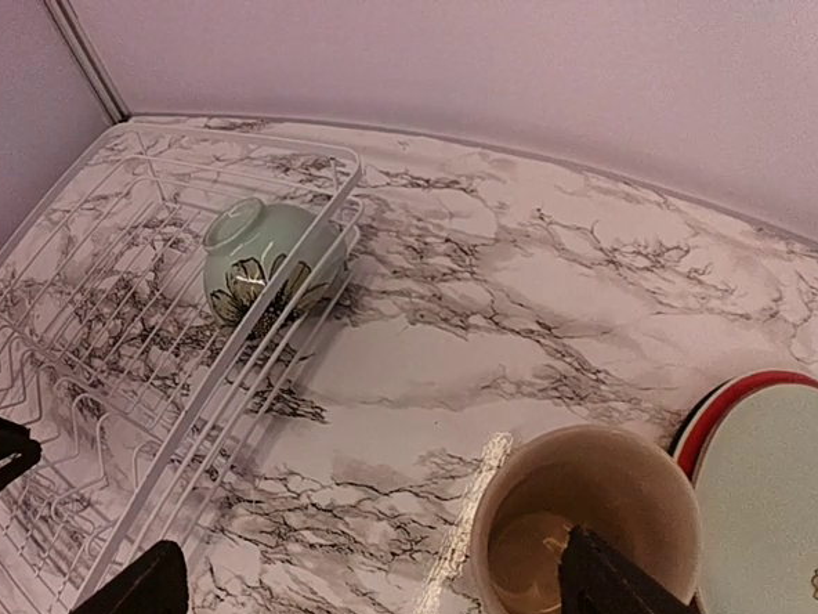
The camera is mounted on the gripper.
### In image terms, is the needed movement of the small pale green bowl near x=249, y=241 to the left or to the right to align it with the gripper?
right

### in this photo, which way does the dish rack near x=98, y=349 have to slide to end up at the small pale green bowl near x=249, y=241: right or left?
right

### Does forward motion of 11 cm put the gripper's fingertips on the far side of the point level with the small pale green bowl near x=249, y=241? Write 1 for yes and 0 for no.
0

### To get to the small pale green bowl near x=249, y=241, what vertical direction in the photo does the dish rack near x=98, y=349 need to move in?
up

